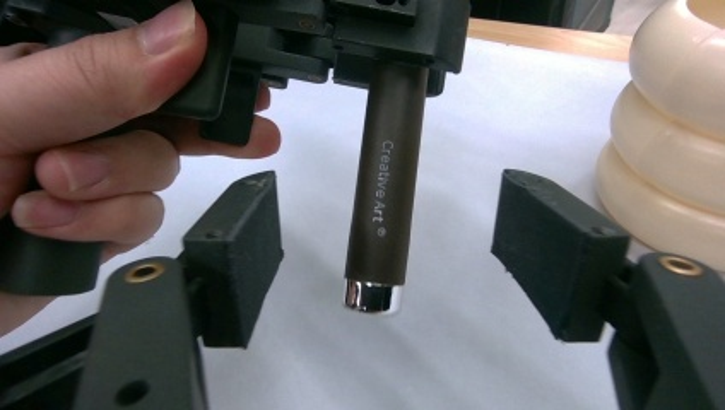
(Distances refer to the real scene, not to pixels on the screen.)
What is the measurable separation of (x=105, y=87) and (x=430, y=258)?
0.530 feet

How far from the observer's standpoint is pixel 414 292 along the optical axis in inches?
7.43

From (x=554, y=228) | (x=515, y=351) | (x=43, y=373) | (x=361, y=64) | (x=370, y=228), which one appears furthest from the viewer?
(x=515, y=351)

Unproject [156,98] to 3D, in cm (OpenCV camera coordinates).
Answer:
(-5.1, -2.6, 9.1)

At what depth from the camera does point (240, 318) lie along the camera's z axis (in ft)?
0.252

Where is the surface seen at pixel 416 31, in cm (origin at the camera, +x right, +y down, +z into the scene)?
(1.5, -4.8, 10.2)

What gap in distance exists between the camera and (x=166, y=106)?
0.319 ft

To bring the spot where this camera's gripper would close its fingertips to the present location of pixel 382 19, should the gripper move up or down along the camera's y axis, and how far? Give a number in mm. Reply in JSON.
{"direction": "up", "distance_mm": 57}

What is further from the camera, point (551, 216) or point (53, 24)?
point (53, 24)

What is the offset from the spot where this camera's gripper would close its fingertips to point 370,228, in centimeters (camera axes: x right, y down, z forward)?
(-0.6, 0.0, -0.6)

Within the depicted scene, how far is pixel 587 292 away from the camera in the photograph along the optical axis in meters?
0.077

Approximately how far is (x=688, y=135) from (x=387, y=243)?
0.127 meters

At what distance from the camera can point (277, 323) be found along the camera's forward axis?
190 mm

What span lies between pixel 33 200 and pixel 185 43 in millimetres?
55

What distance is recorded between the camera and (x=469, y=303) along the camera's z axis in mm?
179

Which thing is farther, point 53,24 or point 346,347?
point 346,347

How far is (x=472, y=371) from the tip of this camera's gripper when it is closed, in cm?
8.6

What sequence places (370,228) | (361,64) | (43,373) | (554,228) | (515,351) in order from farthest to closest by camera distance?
1. (515,351)
2. (361,64)
3. (370,228)
4. (554,228)
5. (43,373)

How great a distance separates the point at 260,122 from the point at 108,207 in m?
0.056

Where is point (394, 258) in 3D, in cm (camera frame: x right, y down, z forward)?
(0.9, 1.6, 10.7)

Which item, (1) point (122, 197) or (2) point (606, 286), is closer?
(2) point (606, 286)

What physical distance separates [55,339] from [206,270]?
0.027m

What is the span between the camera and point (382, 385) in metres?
0.159

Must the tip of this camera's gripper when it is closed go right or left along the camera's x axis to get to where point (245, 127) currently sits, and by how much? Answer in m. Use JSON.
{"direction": "left", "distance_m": 0.050}

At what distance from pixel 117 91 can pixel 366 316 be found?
0.461 ft

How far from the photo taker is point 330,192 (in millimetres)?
257

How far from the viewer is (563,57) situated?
1.106ft
